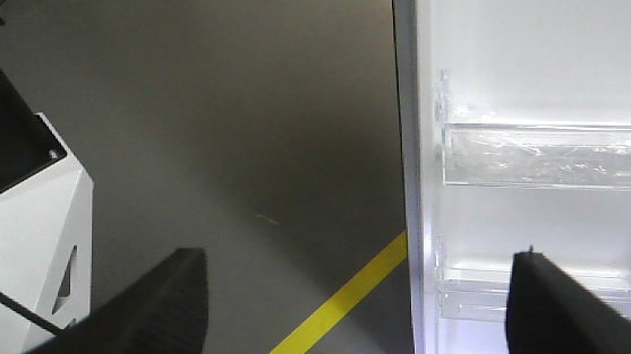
[INFO] TCP approach offset of the fridge: 396 mm
[INFO] left-right and up-down from the tool axis to the fridge: 177 mm right / 0 mm up
